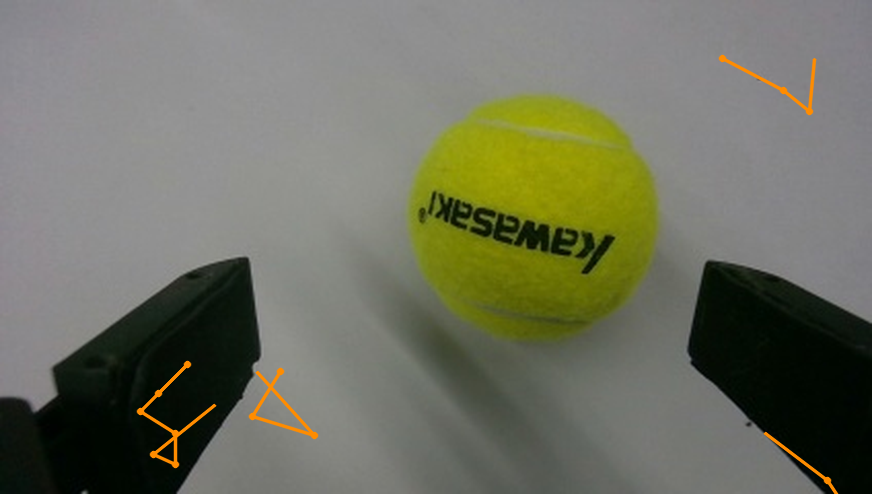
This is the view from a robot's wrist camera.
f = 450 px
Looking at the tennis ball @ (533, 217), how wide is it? 2.3 in
